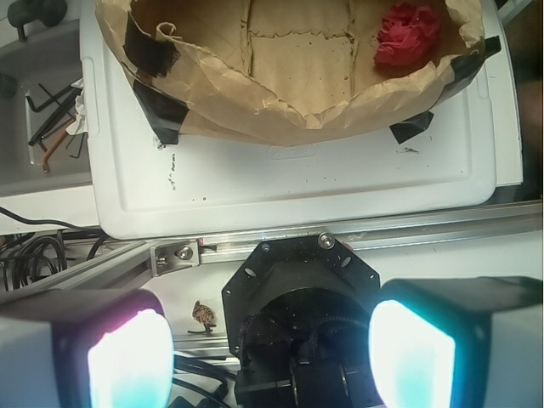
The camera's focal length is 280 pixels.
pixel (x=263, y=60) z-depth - 294mm
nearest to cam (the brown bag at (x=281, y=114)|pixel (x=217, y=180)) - the brown bag at (x=281, y=114)
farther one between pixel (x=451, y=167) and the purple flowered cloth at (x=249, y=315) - no purple flowered cloth visible
